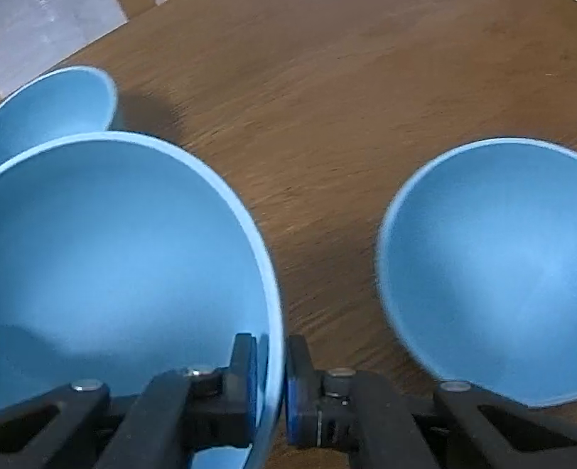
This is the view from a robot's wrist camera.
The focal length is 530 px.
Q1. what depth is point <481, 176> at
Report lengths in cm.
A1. 28.9 cm

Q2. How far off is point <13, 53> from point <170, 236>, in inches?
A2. 92.1 in

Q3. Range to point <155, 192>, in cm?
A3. 16.6 cm

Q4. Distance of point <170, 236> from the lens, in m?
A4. 0.175 m

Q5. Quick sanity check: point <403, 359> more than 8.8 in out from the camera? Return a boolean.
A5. true

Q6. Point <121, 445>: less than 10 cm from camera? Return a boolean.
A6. true

